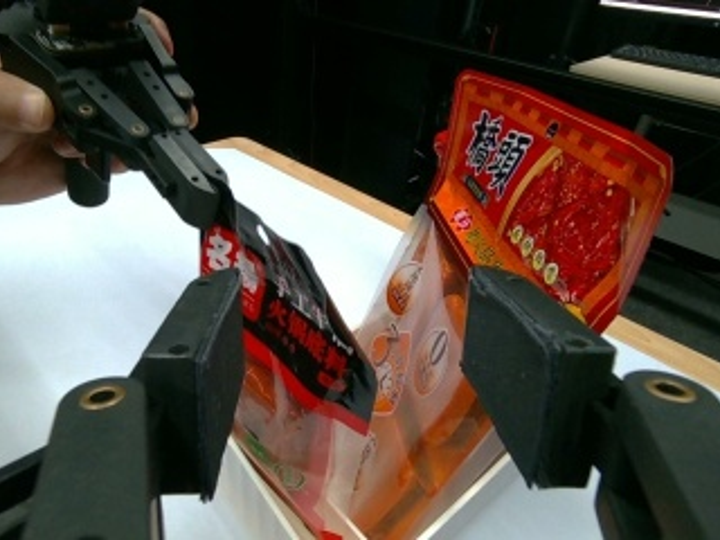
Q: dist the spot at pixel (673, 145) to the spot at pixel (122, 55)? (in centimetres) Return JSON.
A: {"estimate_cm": 197.7}
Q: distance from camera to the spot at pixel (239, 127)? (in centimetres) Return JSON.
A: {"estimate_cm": 167.8}
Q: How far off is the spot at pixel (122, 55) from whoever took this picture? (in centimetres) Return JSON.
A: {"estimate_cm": 22.3}
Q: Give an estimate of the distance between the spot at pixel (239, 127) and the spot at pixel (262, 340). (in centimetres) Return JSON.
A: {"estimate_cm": 162.2}
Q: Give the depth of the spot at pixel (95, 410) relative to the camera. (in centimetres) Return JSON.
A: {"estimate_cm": 6.0}
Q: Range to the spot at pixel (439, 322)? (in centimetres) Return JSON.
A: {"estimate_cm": 25.2}
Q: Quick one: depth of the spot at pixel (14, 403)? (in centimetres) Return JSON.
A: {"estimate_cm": 32.7}
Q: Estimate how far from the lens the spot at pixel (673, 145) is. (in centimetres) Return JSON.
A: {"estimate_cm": 177.3}
